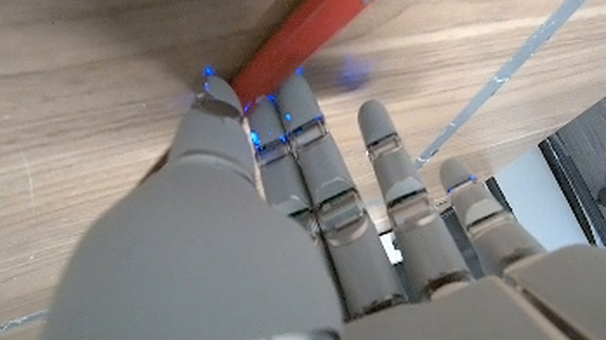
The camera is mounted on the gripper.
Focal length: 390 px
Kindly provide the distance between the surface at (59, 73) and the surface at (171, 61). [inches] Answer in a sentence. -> distance from the surface at (59, 73) to the surface at (171, 61) is roughly 1.0 inches
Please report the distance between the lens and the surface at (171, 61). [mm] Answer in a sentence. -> The depth of the surface at (171, 61) is 108 millimeters.
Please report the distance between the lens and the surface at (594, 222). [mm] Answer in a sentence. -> The surface at (594, 222) appears at a camera distance of 1473 millimeters.
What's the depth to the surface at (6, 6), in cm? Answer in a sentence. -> From where the picture was taken, the surface at (6, 6) is about 8.2 centimeters away.
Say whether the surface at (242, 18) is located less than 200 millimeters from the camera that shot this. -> yes
